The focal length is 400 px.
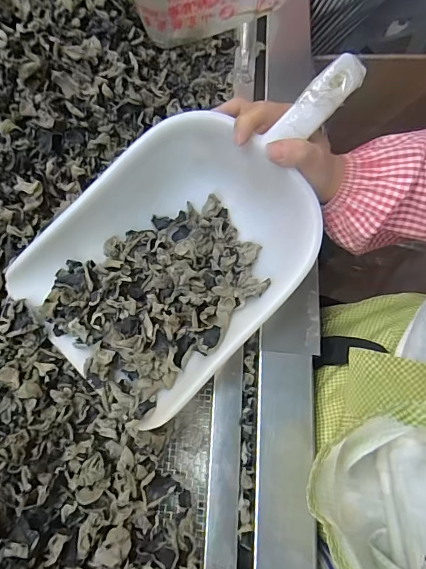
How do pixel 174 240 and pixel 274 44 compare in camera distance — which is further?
pixel 274 44

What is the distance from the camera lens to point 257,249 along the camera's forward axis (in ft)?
1.195

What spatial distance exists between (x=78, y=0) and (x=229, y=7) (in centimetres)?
16.3

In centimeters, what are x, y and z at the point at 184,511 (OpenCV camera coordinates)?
(-2.5, 18.1, 31.8)

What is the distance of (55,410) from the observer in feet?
1.086

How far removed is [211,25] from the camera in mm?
468

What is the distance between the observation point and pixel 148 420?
0.322 m

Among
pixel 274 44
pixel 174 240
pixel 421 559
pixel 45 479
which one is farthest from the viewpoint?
pixel 274 44

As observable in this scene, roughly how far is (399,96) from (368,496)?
691mm

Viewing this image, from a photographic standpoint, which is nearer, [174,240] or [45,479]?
[45,479]

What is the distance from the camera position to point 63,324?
330mm

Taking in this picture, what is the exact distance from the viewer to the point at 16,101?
14.47 inches

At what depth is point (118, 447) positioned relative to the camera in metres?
0.330

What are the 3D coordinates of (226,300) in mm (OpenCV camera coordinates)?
(9, 14, 338)

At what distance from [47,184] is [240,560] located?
35.9 centimetres

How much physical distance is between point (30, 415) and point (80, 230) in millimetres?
163

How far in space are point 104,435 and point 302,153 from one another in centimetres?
27.6

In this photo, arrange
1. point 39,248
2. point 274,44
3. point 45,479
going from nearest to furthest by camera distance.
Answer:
point 45,479
point 39,248
point 274,44

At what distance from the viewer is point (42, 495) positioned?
285 mm

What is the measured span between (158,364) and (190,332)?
0.037 m

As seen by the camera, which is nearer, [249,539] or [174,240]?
[249,539]

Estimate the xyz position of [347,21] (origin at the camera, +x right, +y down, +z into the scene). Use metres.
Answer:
(0.248, -0.499, 0.795)

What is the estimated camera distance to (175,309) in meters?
0.349
